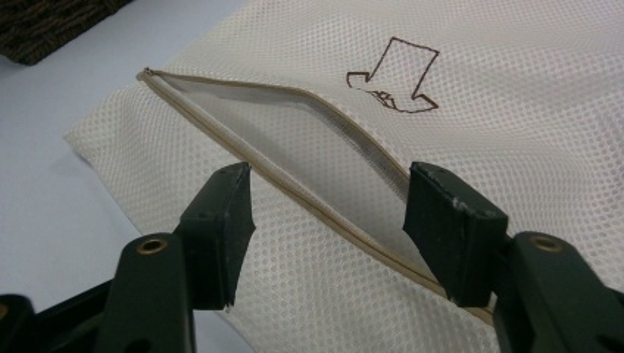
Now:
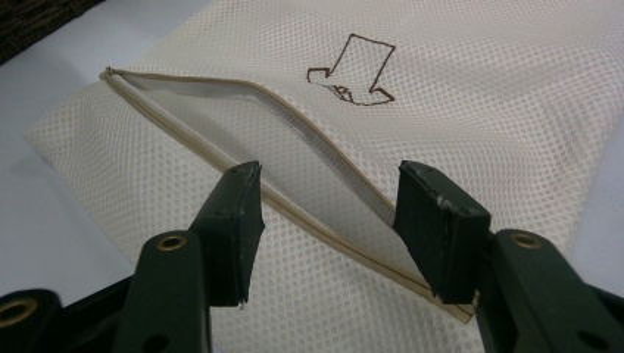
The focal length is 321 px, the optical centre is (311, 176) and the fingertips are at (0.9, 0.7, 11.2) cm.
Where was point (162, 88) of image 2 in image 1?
[203, 91]
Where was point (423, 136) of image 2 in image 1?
[470, 145]
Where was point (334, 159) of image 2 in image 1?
[381, 163]
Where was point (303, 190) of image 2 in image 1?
[344, 194]
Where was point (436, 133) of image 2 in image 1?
[483, 143]
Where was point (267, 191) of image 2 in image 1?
[300, 193]
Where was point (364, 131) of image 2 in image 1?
[409, 138]
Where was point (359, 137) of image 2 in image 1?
[405, 144]
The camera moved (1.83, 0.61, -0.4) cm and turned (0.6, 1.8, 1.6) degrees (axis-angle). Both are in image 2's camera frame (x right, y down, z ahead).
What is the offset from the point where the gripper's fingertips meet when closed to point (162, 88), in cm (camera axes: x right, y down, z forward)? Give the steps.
Same point in image 1: (203, 91)
Lens distortion: small
With the camera's turn undone = (203, 91) rotated by (-0.6, -1.8, -1.6) degrees = (190, 97)
Shift in x = 190 - 162 = 28 px
Pixels from centre = 190 - 311 = -121 px
Depth = (focal length * move right - pixels from centre * move ahead) / shift = (321 * 1.83 - (-121) * (-0.4)) / 28 = (587.43 - 48.4) / 28 = 539.03 / 28 = 19.3 cm
Right of the camera = (x - centre x) * depth / focal length = (162 - 311) * 19.3 / 321 = -9.0 cm
Down from the camera = (y - centre y) * depth / focal length = (88 - 176) * 19.3 / 321 = -5.3 cm
From the fingertips = (right, down, depth) - fingertips = (-9.0, -5.3, 19.3) - (0.9, 0.7, 11.2) = (-9.9, -6.0, 8.1) cm
Between the fingers? no
